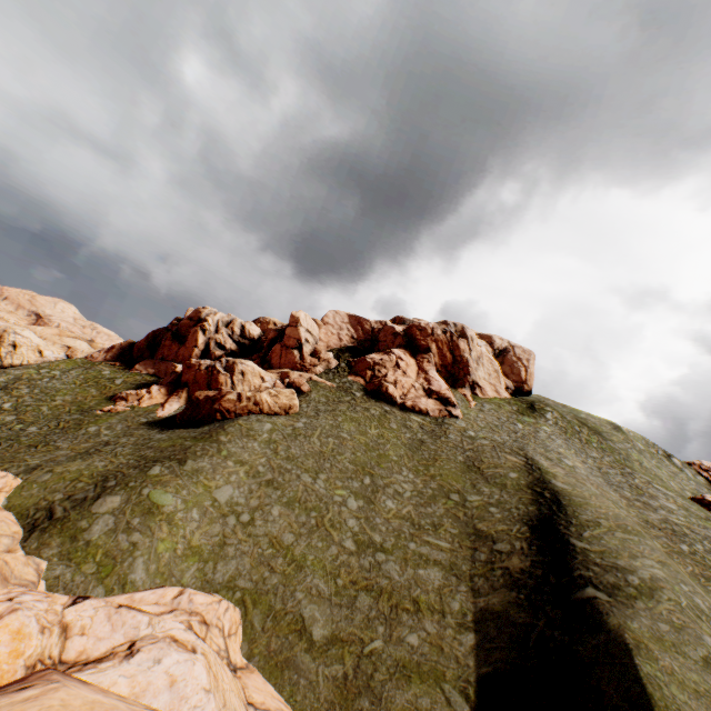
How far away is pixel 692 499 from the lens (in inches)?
1588

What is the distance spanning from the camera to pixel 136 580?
16766 millimetres

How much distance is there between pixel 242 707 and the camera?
450 inches

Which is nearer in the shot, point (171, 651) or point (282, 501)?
point (171, 651)

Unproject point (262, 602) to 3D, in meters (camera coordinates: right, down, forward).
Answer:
(-4.59, 12.22, 17.58)

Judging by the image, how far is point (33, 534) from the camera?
679 inches

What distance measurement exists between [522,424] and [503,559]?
29114 mm

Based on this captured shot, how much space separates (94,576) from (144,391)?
2748cm

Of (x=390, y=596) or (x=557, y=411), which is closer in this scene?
(x=390, y=596)

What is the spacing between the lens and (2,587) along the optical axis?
40.3ft

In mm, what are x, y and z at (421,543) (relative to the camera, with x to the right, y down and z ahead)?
(4262, 12141, 22922)

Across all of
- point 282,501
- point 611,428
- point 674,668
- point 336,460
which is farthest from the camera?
point 611,428

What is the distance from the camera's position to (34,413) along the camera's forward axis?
114 feet

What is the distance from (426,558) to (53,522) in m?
20.4

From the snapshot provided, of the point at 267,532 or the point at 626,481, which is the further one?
the point at 626,481

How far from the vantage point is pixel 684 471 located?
53.9 meters

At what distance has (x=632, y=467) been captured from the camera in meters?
44.9

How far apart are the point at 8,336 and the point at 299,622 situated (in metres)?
52.3

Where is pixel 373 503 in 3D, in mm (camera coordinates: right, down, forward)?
(1354, 10958, 26266)

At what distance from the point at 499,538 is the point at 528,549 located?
199 centimetres

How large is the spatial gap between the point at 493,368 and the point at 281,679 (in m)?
50.9

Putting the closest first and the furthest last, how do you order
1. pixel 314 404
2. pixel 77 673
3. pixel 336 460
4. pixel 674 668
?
pixel 77 673 < pixel 674 668 < pixel 336 460 < pixel 314 404

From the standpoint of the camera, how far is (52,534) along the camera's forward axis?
17.4 meters
